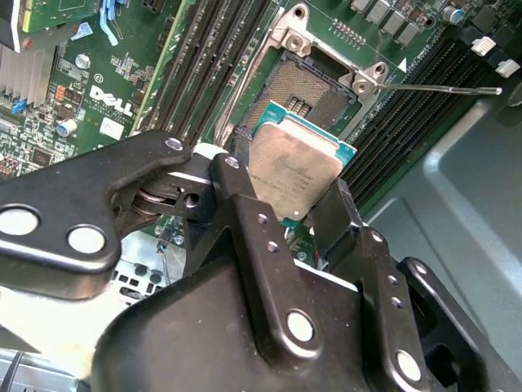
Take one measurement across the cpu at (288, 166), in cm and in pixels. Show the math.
True size ≈ 4.2 cm
Edges: (250, 143), (327, 189)
Size in the image = √((327 − 250)² + (189 − 143)²) = 90 px
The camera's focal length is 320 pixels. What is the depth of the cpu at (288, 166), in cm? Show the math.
Distance = focal length × true size ÷ size in the image = 320 × 4.2 ÷ 90 = 14.9 cm
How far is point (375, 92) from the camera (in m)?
0.189
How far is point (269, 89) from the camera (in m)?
0.189
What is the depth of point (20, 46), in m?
0.117
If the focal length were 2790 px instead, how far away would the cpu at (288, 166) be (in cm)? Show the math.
Distance = focal length × true size ÷ size in the image = 2790 × 4.2 ÷ 90 = 130.2 cm
